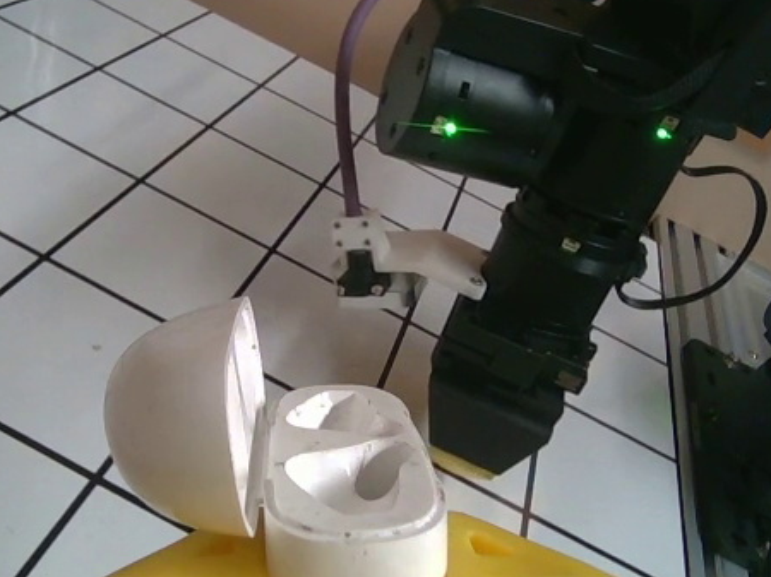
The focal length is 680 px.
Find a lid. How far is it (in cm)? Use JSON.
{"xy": [187, 384], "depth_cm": 7.0}
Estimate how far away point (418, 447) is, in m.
0.085
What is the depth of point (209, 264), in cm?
41.9
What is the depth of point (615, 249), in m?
0.284
